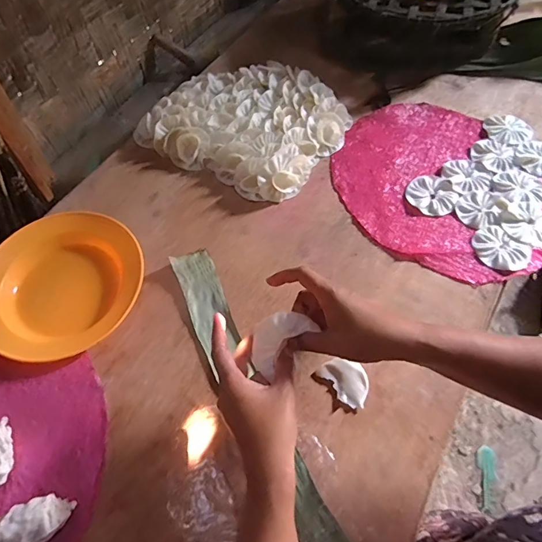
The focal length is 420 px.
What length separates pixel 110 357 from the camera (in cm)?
54.7

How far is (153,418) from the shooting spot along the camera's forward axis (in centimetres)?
51.2

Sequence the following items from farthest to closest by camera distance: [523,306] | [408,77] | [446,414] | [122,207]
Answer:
[523,306] → [408,77] → [122,207] → [446,414]

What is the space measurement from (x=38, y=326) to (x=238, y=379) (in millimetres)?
308

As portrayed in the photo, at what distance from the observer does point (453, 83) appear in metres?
0.80

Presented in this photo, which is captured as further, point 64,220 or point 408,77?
point 408,77

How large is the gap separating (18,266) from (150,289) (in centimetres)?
18.8

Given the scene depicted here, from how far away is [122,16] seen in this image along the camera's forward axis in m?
0.81

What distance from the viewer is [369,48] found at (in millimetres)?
809

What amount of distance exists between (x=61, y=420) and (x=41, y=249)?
0.24 meters

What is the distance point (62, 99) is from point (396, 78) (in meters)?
0.68

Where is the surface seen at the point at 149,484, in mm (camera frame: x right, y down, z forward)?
(-133, 232, 476)

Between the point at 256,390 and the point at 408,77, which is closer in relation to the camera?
the point at 256,390

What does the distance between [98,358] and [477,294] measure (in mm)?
512

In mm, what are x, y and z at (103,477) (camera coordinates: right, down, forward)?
(-186, 226, 478)

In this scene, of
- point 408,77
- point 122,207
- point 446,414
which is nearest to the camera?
point 446,414

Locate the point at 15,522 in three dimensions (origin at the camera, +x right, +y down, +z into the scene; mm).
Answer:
(-250, 244, 422)

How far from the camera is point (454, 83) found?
80.0cm

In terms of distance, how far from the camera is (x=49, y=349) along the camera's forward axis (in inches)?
21.11

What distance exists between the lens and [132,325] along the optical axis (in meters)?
0.57

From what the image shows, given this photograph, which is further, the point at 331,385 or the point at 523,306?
the point at 523,306

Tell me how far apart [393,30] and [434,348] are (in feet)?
2.05

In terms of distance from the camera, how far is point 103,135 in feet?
2.83
